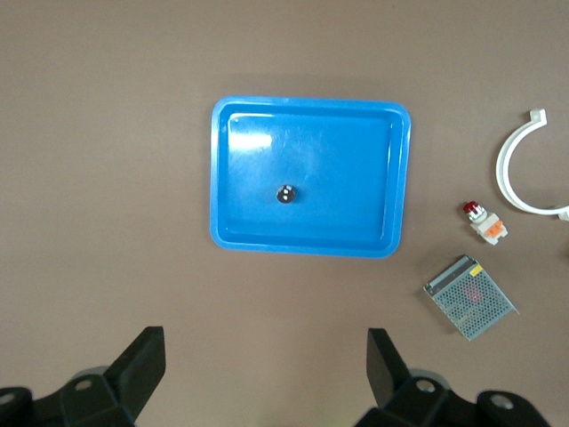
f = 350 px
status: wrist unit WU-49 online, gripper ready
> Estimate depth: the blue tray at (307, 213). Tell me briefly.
Seen from the camera, the blue tray at (307, 213) lies at a depth of 625 millimetres.
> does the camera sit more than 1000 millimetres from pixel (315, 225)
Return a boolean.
false
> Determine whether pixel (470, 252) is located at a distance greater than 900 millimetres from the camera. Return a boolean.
false
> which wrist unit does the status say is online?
WU-49
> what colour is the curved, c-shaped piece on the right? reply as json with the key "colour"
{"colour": "white"}
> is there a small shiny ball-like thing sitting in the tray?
yes, there is
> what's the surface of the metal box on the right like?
it's covered in a grid of small holes, like a perforated mesh.
